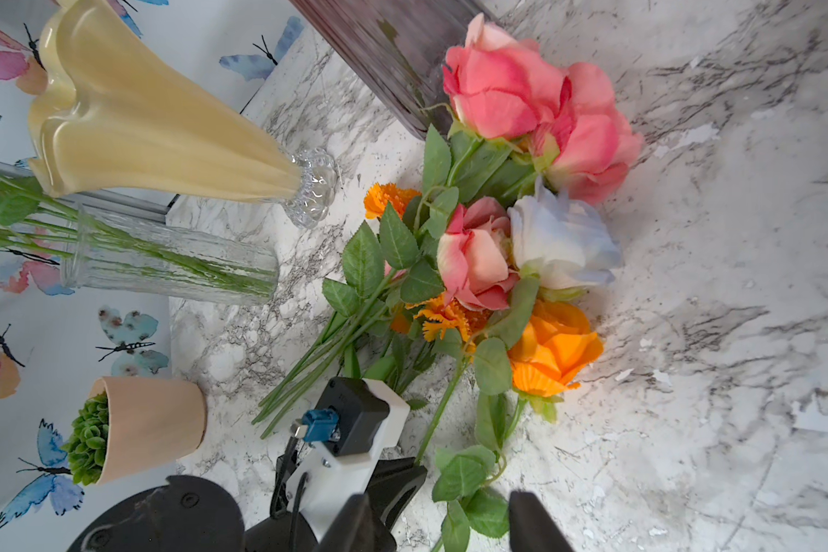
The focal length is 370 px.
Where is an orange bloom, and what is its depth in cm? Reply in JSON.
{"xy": [557, 346], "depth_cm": 21.2}
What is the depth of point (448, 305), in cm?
24.2
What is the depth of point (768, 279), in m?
0.20
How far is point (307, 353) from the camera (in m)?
0.41
